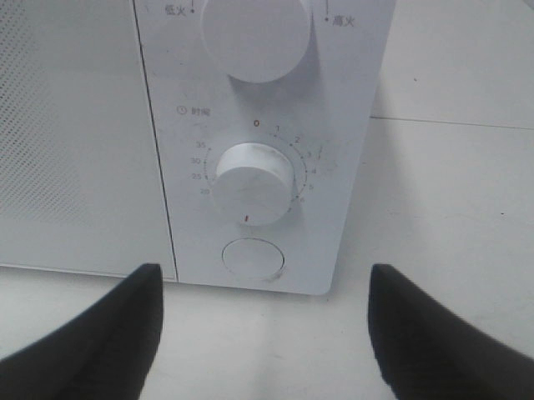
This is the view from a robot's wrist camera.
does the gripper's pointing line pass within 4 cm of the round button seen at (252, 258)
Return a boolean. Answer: false
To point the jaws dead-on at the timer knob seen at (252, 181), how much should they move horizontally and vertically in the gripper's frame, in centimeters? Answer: 0.5 cm to the left, then 0.9 cm up
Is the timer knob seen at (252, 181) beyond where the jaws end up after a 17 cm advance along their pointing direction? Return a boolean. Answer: false
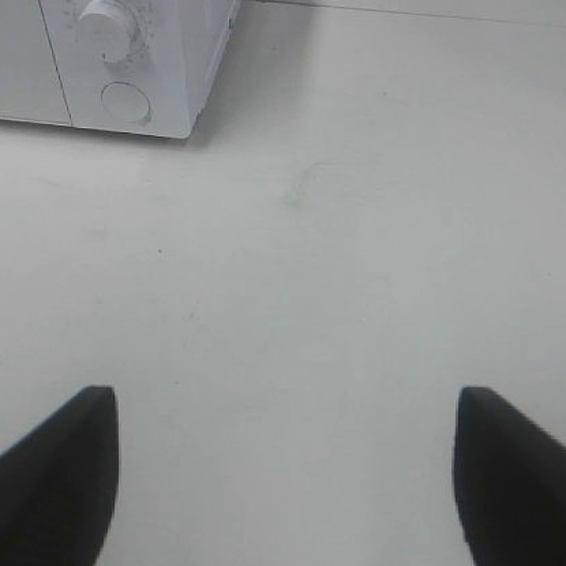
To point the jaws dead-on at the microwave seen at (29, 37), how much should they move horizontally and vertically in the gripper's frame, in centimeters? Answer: 17.1 cm to the left, then 4.4 cm up
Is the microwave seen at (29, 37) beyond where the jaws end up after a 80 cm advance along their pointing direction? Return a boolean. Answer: false
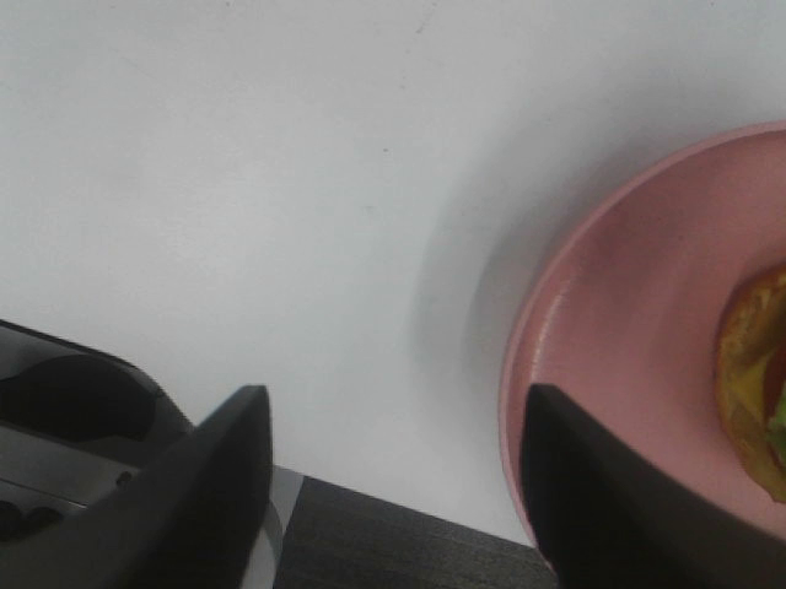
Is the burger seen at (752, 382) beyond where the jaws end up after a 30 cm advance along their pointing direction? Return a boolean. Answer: false
